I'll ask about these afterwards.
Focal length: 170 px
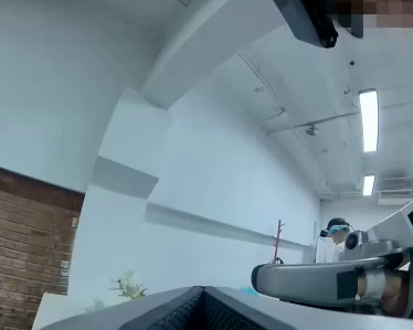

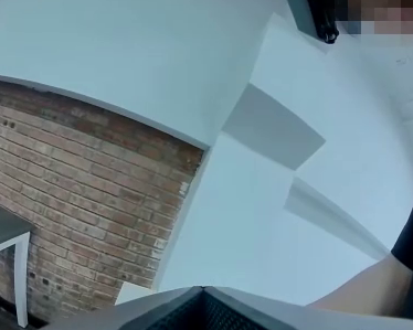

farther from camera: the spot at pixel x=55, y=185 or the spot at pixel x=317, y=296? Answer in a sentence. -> Of the two, the spot at pixel x=55, y=185 and the spot at pixel x=317, y=296, the farther is the spot at pixel x=317, y=296.
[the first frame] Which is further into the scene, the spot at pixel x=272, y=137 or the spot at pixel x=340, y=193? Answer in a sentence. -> Between the spot at pixel x=272, y=137 and the spot at pixel x=340, y=193, the more distant from the lens is the spot at pixel x=340, y=193.
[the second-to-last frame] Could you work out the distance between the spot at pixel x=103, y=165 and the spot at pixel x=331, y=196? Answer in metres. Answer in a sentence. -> A straight line from the spot at pixel x=103, y=165 to the spot at pixel x=331, y=196 would be 5.38 m long.
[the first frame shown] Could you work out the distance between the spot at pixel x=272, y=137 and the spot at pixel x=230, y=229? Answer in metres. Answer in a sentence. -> The distance from the spot at pixel x=272, y=137 to the spot at pixel x=230, y=229 is 1.76 m.
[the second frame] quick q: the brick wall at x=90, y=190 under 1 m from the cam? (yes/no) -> Yes
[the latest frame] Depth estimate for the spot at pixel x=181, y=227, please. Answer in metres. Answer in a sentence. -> Seen from the camera, the spot at pixel x=181, y=227 lies at a depth of 0.58 m.
